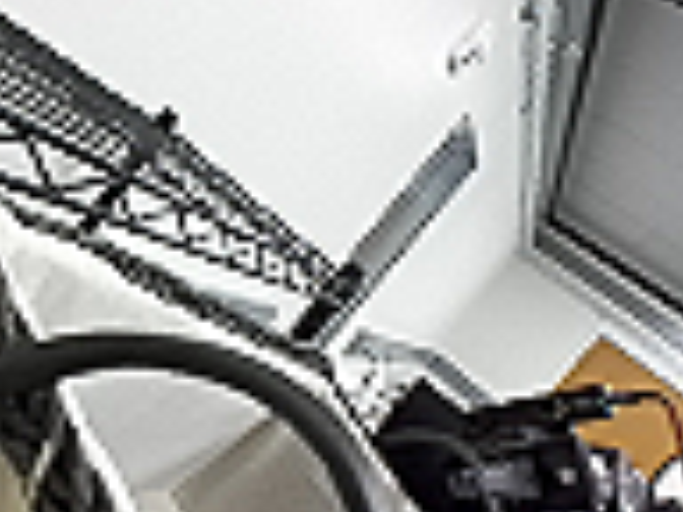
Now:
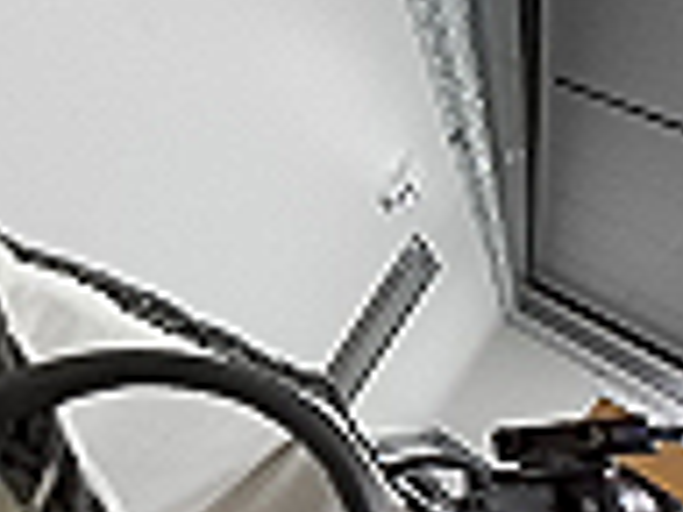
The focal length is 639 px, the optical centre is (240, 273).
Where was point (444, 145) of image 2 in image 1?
[514, 20]
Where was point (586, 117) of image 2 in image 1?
[653, 20]
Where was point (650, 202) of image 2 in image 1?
out of view
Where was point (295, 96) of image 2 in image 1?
out of view
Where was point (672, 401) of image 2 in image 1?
[670, 347]
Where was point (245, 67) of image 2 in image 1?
out of view
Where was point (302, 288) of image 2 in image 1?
[361, 134]
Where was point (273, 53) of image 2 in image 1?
out of view
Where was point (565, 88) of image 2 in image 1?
out of view
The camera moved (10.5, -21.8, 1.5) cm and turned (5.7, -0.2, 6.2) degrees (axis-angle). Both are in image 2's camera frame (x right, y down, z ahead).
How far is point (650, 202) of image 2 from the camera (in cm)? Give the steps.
In image 1: out of view, so can't triangulate
Depth: about 233.3 cm
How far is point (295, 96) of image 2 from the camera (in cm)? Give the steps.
In image 1: out of view, so can't triangulate
Depth: about 98.4 cm
